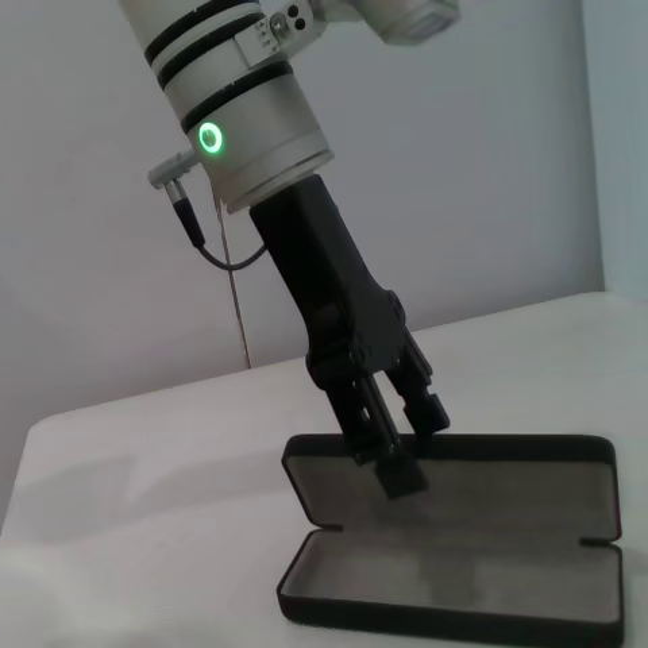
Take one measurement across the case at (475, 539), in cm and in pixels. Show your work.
Actual span ≈ 16.0 cm
Opposite edges: (306, 537), (611, 542)
Span in the image = √((611 - 306)² + (542 - 537)²) = 305 px
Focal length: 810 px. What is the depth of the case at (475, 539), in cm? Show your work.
Distance = focal length × actual span / span in the image = 810 × 16.0 / 305 = 42.5 cm
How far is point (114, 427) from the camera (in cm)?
72.0
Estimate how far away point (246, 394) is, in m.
0.740
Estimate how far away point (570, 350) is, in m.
0.689
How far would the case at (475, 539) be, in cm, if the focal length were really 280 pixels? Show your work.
Distance = focal length × actual span / span in the image = 280 × 16.0 / 305 = 14.7 cm
